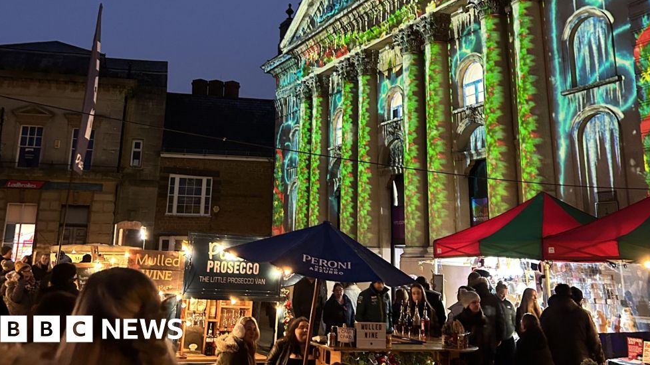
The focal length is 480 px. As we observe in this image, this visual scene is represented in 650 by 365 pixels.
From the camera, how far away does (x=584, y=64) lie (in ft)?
47.0

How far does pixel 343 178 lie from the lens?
76.2 ft

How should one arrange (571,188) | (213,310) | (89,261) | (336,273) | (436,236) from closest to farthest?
(336,273)
(213,310)
(89,261)
(571,188)
(436,236)

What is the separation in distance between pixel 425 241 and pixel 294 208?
1083 cm

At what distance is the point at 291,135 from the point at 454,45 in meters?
12.8

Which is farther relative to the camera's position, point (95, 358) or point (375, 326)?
point (375, 326)

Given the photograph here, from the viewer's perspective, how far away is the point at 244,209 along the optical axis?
29.4m

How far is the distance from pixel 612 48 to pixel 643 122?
8.08 feet

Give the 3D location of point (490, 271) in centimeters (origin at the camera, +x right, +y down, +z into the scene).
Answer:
(473, 256, 1383)

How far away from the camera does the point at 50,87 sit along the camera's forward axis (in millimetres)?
25701

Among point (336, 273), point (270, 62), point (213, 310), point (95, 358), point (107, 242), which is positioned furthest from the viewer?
point (270, 62)

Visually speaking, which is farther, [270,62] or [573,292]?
[270,62]

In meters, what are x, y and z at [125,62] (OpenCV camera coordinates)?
(-12.15, -7.30, 29.34)

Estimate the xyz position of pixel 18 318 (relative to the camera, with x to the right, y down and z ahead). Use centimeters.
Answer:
(-171, 76, 271)

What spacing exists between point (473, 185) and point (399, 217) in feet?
14.2

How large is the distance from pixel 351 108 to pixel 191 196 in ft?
37.4

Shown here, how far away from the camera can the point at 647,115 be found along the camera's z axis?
40.9 feet

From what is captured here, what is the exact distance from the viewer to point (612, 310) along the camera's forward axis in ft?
36.9

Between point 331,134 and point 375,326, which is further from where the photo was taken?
point 331,134

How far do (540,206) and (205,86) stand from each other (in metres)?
29.1

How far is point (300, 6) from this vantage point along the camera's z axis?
26325mm

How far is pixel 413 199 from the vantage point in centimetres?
1913

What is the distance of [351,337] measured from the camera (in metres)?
6.84
